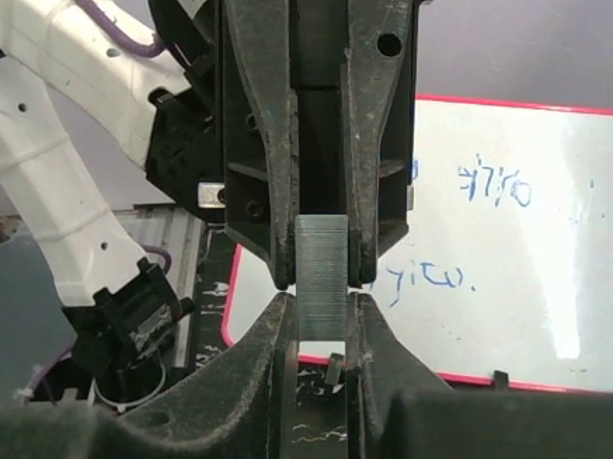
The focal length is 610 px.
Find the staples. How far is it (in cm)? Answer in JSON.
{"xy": [324, 258], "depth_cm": 14.9}
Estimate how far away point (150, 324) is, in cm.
51.8
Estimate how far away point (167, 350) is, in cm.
62.0
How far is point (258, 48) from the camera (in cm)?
18.3
